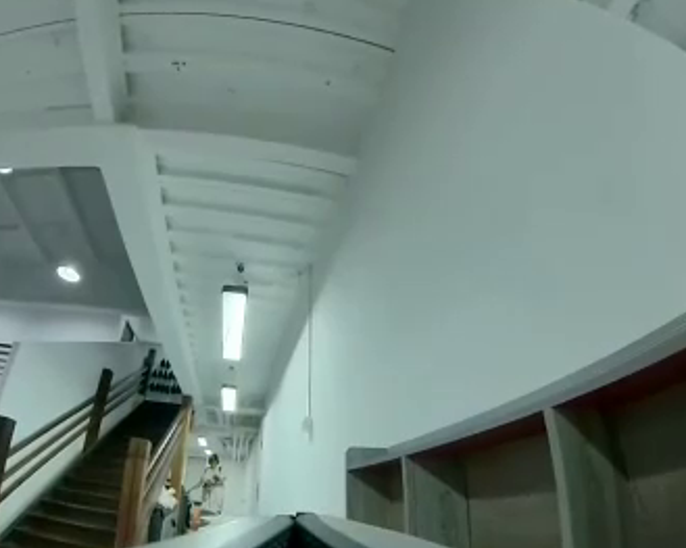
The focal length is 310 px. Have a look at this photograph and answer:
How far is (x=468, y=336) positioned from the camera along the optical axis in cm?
63.1

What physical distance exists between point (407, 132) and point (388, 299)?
0.592m

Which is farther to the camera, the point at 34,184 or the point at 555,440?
the point at 34,184

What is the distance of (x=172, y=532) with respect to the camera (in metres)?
2.315

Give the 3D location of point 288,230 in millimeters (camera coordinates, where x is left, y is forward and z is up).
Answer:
(366, 2197, 307)

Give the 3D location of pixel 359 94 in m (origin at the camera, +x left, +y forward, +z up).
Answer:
(-0.095, 1.550, 0.885)

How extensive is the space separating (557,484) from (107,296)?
25.802ft

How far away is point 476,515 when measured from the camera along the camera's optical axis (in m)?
0.435

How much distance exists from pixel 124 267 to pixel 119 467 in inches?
183.74

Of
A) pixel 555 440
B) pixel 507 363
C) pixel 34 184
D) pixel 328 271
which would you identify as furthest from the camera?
pixel 34 184

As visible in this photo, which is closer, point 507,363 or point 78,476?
point 507,363

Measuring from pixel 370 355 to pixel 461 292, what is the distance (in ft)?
1.634

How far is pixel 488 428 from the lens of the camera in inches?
13.98

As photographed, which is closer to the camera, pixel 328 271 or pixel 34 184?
pixel 328 271

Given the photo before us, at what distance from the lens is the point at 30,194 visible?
14.157ft

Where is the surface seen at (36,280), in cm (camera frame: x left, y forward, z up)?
(702.6, 547.9, 35.1)

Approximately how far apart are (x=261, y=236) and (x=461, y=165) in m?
1.671

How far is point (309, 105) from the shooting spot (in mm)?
1569

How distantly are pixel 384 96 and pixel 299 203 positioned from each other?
847 mm

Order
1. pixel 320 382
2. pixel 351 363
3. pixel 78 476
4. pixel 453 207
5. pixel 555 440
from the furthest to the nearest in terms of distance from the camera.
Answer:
pixel 78 476, pixel 320 382, pixel 351 363, pixel 453 207, pixel 555 440

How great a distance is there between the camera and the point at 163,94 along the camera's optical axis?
4.633 feet

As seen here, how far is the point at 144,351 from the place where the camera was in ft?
18.525

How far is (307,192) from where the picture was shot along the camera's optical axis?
1.983 m
